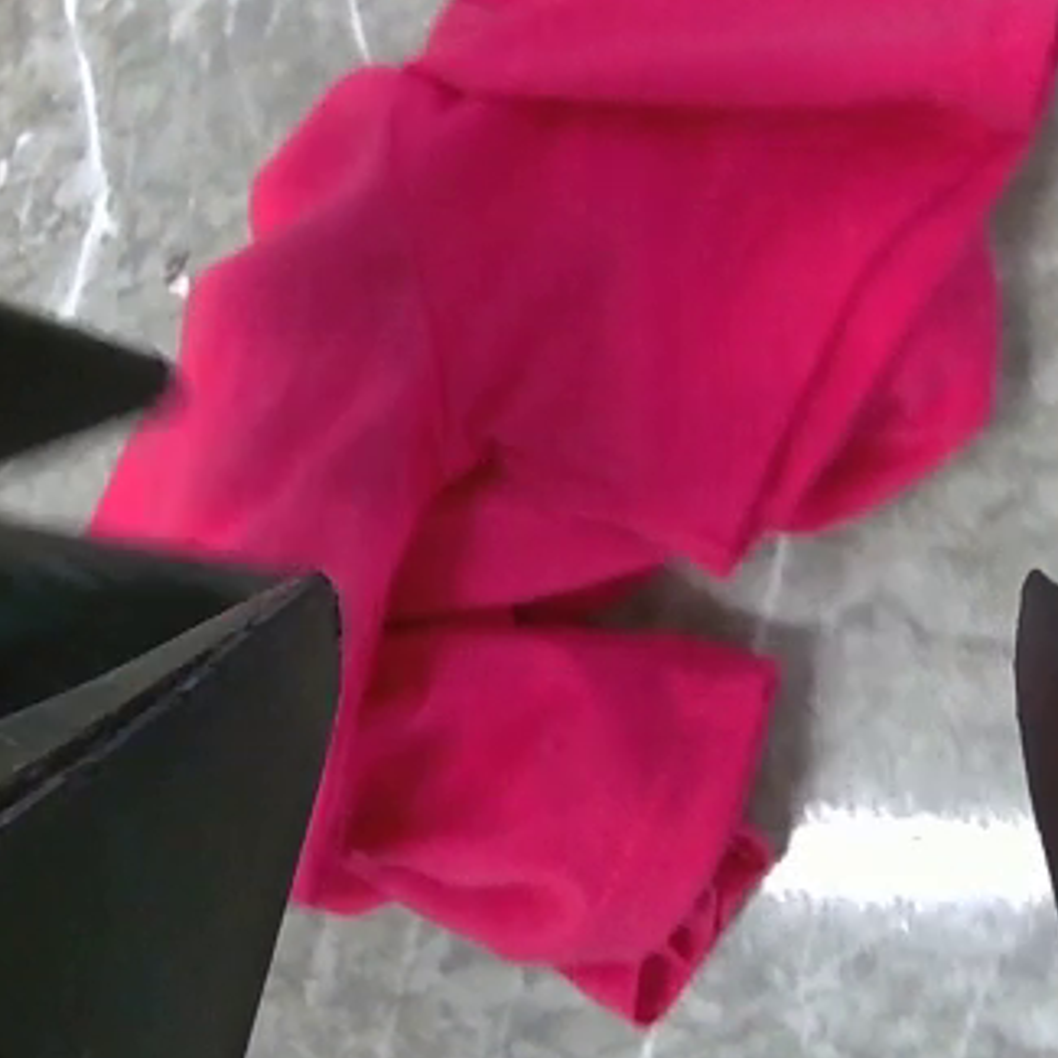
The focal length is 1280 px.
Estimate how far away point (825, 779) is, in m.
0.303
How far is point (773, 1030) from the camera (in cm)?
31.0
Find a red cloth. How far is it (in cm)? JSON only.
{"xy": [613, 288], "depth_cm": 26.8}
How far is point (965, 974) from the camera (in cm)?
28.9
